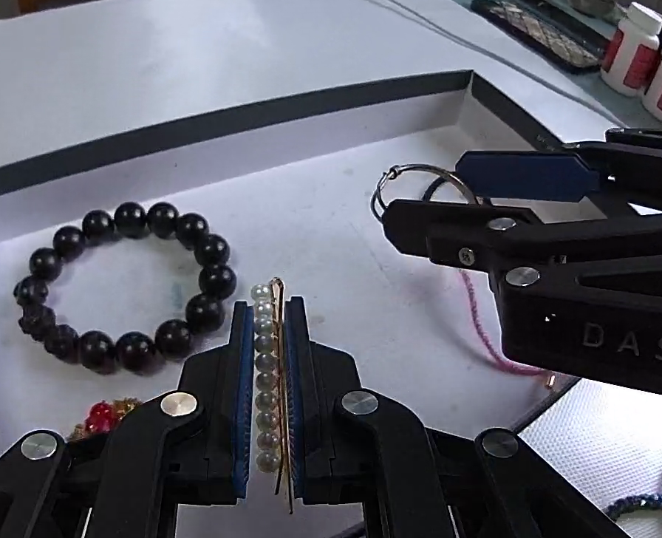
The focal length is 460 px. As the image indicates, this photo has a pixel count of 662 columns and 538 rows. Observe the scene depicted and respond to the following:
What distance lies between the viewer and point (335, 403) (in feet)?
0.267

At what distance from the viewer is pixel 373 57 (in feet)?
1.073

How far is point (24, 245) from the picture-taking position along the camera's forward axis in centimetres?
17.2

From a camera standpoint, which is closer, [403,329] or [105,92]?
[403,329]

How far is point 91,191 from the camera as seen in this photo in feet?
0.586

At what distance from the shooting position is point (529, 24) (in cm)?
42.8

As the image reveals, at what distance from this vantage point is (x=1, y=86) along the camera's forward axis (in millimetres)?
248

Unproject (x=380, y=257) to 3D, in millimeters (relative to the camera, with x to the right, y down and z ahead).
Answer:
(22, -5, 201)

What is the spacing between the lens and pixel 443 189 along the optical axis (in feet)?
0.771

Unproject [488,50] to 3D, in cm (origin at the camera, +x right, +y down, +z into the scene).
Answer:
(15.4, -19.6, 37.2)

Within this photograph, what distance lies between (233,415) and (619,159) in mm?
148

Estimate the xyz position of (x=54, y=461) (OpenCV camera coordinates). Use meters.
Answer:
(-0.043, 0.033, 0.059)

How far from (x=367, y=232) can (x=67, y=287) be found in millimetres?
134

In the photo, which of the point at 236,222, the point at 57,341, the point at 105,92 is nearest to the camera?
the point at 57,341

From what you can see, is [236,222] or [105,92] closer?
[236,222]

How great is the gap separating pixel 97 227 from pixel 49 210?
27 mm

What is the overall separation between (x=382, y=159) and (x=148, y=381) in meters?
0.165

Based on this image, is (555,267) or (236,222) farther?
(236,222)

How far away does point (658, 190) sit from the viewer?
0.127 metres

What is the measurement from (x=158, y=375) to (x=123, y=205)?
0.253ft

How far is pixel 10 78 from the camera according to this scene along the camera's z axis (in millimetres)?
256

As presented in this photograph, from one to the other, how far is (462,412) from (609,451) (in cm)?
7.5

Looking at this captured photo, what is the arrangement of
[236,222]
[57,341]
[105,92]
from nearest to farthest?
[57,341], [236,222], [105,92]
